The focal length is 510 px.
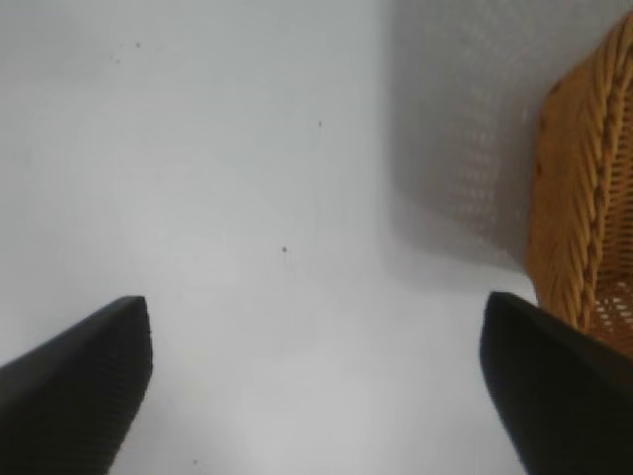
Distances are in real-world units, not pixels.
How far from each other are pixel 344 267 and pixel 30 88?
0.197m

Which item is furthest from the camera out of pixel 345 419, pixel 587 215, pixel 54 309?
pixel 345 419

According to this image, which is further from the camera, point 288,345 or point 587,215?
point 288,345

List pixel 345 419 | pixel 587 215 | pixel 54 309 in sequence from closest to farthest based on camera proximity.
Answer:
pixel 587 215 → pixel 54 309 → pixel 345 419

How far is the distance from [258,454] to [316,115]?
0.225 metres

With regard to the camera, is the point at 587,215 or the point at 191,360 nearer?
the point at 587,215

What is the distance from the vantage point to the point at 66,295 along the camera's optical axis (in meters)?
0.298

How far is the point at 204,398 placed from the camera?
327 millimetres

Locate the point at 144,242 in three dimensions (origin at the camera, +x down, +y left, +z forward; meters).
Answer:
(0.011, 0.103, 0.295)

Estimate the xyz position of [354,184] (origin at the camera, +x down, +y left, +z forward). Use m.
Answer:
(-0.023, -0.019, 0.300)

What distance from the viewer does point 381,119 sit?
29.1 cm

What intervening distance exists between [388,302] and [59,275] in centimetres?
19.5

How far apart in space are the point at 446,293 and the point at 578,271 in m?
0.101

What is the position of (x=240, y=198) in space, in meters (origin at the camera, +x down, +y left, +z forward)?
(-0.015, 0.047, 0.295)

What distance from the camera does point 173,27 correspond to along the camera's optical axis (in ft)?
0.871

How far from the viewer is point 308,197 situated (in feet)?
0.980

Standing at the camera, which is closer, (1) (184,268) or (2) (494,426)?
(1) (184,268)

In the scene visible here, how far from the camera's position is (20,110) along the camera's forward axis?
0.880ft

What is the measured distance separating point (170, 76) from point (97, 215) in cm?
8.8

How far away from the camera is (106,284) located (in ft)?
0.982

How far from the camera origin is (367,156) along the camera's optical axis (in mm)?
296

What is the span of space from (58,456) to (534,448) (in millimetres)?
86

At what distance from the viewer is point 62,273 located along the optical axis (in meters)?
0.295
